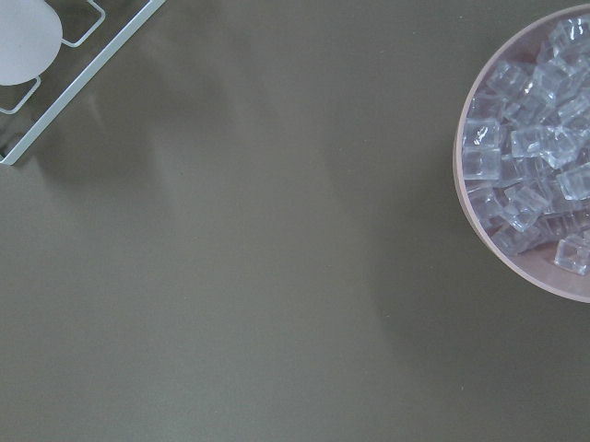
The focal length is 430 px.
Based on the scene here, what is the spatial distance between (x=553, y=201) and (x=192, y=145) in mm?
306

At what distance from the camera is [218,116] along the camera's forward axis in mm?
397

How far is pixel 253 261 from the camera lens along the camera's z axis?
1.301ft

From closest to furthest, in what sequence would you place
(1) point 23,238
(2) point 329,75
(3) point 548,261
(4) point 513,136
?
(4) point 513,136 → (3) point 548,261 → (2) point 329,75 → (1) point 23,238

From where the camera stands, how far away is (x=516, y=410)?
380mm

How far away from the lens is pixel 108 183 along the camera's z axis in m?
0.407

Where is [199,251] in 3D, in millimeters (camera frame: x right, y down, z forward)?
(-89, 27, 401)

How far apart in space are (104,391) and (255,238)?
0.208 meters

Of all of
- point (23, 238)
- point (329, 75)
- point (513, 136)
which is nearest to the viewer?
point (513, 136)

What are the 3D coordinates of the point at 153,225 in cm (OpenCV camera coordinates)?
(-13.4, 0.2, 40.4)

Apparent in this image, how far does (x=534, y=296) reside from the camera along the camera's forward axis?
37.7cm

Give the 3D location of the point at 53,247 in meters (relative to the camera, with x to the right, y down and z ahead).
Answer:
(-0.233, 0.023, 0.412)

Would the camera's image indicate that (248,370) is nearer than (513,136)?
No

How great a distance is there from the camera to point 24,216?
0.414m

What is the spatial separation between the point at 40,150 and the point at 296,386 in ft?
1.087

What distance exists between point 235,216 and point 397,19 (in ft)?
0.753

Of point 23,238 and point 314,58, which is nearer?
point 314,58

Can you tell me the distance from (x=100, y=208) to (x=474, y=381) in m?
0.380

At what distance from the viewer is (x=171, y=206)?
40.2cm

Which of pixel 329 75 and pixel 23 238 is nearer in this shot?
pixel 329 75

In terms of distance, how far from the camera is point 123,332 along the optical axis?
40.8 cm

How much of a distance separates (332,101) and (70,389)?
1.217 feet

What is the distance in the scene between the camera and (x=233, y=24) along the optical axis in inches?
15.53
